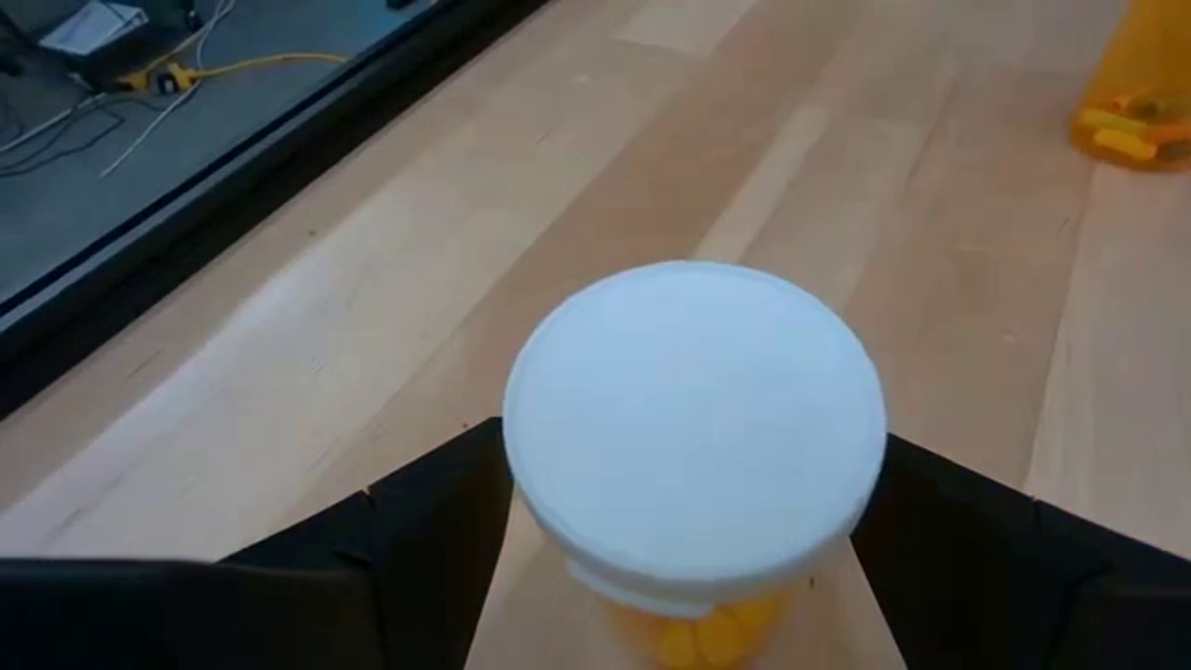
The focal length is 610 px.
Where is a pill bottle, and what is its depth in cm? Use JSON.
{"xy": [696, 408], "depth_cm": 7.9}
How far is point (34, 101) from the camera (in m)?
2.306
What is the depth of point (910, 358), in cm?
15.1
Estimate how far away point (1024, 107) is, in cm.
20.9
